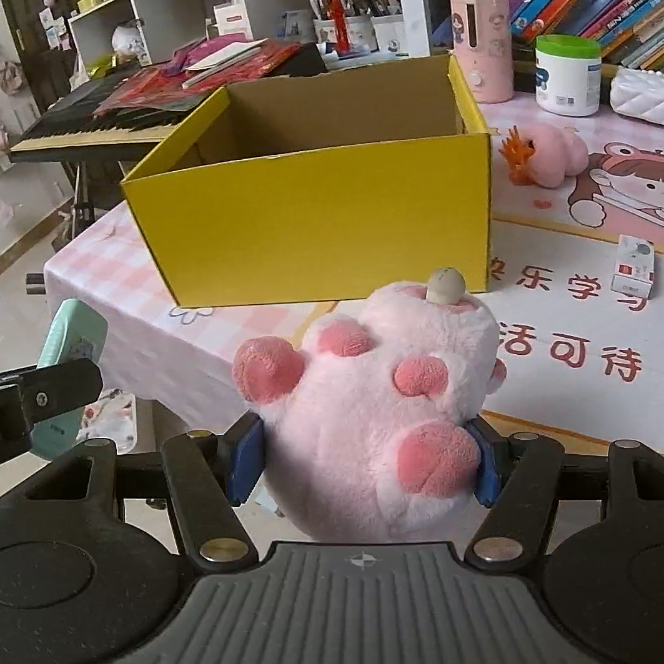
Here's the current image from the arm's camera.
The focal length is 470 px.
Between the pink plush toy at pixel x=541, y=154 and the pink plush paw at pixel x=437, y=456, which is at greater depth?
the pink plush toy
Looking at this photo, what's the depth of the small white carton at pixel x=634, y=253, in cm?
30.9 cm
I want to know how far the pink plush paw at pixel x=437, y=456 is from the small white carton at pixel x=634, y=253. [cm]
29.0 cm
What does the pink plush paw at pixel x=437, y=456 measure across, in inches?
0.7 in
